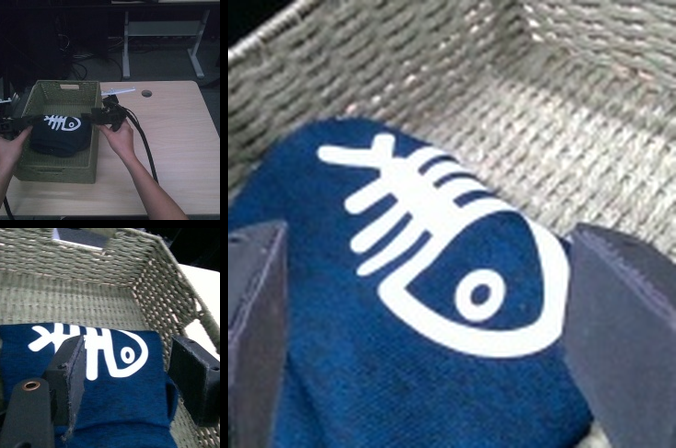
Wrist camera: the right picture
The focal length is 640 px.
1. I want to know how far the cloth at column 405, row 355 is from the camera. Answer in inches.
about 9.5 inches
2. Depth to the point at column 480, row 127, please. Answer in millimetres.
about 395 millimetres
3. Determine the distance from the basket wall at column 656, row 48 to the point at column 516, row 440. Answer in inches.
about 9.1 inches
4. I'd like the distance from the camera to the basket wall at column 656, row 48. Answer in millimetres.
about 354 millimetres
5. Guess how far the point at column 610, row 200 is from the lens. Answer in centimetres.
about 32.7 centimetres
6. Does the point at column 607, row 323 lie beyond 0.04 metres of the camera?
yes
